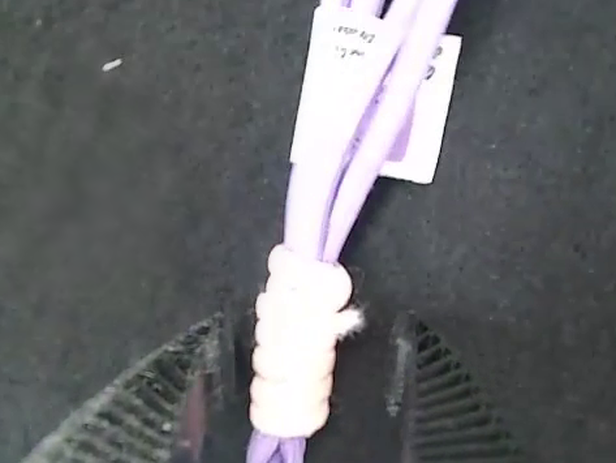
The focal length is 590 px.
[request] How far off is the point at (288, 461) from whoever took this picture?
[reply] 124 mm
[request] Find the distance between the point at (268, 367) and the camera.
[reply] 119 mm
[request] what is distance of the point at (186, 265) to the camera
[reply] 124 mm
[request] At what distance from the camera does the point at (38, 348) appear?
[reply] 126 mm
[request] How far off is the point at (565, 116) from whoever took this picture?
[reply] 122 mm
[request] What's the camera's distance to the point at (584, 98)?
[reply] 121 mm
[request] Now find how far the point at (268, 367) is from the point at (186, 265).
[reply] 28 mm
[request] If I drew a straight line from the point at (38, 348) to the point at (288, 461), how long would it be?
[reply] 60 mm
